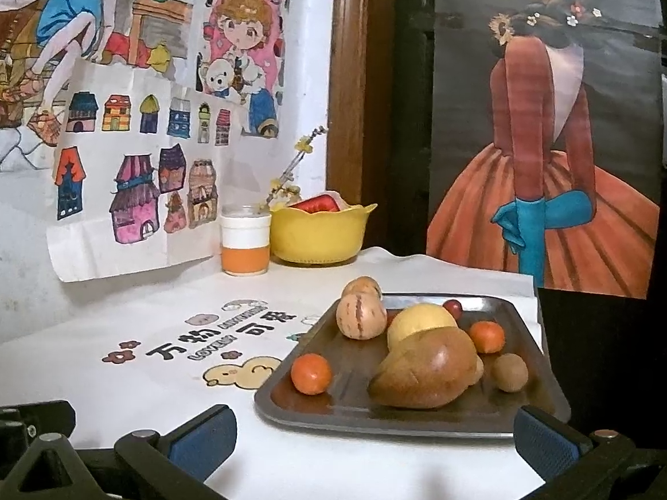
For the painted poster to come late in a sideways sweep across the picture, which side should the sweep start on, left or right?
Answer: left
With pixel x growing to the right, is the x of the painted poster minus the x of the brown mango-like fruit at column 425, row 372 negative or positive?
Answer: positive
